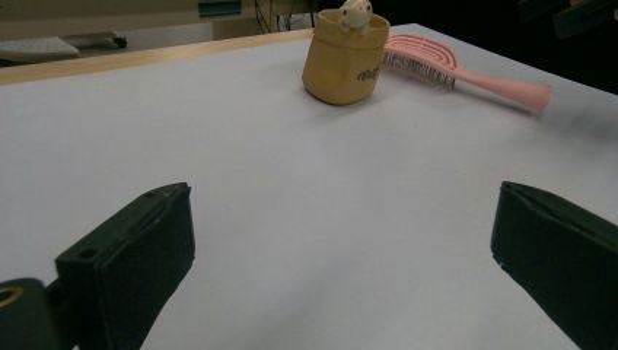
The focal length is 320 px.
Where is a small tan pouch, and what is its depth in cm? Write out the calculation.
Location: (344, 56)
Edges: (332, 104), (352, 29)
Size in the image = sqrt((352 - 332)^2 + (104 - 29)^2) = 78 px
True size ≈ 7.3 cm
Depth = focal length * true size / size in the image = 320 * 7.3 / 78 = 29.9 cm
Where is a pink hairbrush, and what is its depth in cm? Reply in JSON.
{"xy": [419, 57], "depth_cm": 39.1}
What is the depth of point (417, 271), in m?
0.187
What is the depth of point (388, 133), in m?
0.305
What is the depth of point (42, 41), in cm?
149.2
